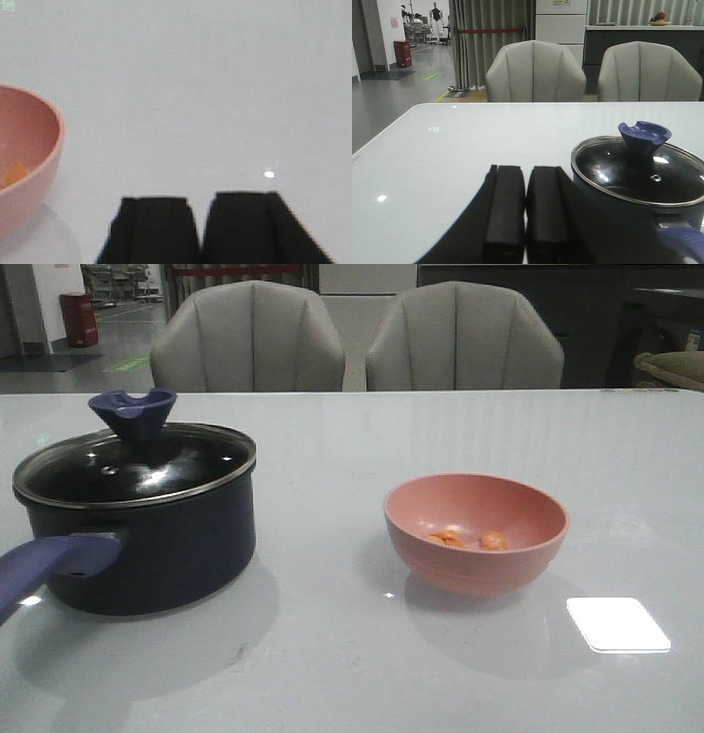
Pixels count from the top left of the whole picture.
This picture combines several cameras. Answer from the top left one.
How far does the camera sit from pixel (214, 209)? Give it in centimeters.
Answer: It's roughly 11.4cm from the lens.
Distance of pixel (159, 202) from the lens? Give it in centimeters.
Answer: The camera is 11.5cm from pixel (159, 202).
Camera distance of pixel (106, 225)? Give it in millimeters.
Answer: Around 380mm.
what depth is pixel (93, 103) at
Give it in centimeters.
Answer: Close to 50.7cm.
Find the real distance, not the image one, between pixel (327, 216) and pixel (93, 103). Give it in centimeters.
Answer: Best guess: 21.1cm.
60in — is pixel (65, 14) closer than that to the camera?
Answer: yes
